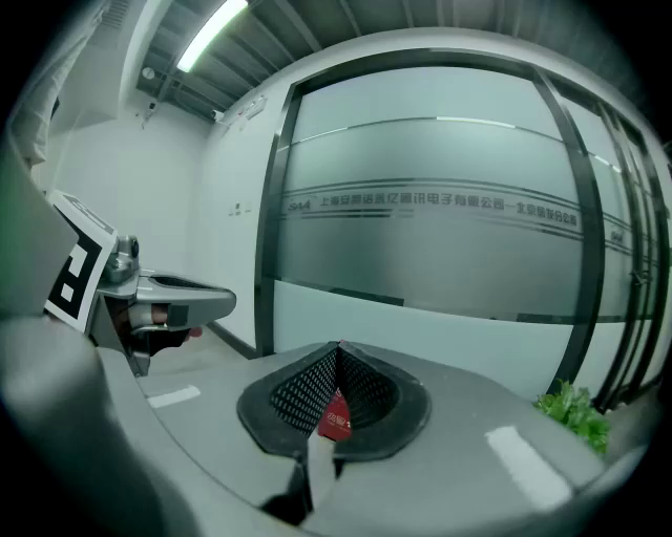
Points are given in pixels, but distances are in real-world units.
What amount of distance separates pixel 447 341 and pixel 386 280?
1.416 ft

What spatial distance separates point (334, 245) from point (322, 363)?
2.702ft

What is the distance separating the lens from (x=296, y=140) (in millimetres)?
1015

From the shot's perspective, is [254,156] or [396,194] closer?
[396,194]

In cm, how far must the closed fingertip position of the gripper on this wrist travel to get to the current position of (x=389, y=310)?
73.2

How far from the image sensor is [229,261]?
49.98 inches

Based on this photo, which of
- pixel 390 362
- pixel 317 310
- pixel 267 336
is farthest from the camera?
pixel 267 336

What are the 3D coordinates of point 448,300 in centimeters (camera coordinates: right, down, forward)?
(51.7, 16.8, 64.2)

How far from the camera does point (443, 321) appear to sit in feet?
2.12

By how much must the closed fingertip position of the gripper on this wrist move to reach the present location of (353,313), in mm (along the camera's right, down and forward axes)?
(92, 215, 740)

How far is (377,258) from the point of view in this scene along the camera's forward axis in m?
0.79

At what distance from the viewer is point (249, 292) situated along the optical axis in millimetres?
1145

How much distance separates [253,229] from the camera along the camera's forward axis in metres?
1.11

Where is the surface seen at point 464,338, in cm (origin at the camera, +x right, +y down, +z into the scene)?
(60.6, 35.4, 59.8)

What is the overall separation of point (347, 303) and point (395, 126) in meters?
1.06

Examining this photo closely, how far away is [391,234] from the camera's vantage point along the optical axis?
0.76 metres

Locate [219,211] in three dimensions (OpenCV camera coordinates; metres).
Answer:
(-1.211, -0.547, 1.367)

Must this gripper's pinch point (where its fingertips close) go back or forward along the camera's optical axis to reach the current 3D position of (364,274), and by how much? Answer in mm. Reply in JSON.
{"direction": "forward", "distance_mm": 713}

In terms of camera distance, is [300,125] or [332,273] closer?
[332,273]

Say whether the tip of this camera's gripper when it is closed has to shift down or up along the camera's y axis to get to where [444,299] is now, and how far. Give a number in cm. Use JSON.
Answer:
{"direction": "down", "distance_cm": 11.1}

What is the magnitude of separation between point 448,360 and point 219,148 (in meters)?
3.00

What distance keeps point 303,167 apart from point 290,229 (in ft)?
1.46

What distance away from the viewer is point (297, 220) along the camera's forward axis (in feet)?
3.30

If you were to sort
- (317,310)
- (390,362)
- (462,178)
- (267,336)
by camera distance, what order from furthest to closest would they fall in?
(267,336)
(317,310)
(462,178)
(390,362)

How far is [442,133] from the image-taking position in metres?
0.61

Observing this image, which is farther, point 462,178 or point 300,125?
point 300,125

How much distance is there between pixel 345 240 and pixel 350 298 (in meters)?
0.32
